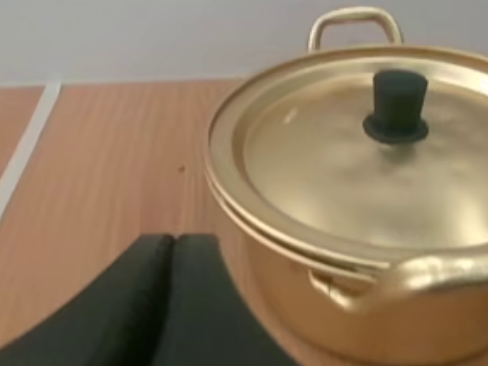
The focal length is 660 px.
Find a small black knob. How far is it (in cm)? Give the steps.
Position in the image: (397, 105)
Opposite edges: (395, 68), (395, 143)
Size in the image = 143 − 68 = 75 px
Physical size ≈ 3.1 cm
Distance from the camera = focal length × physical size ÷ size in the image = 660 × 3.1 ÷ 75 = 27.3 cm
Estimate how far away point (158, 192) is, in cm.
37.9
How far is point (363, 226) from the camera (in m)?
0.239
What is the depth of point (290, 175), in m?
0.269
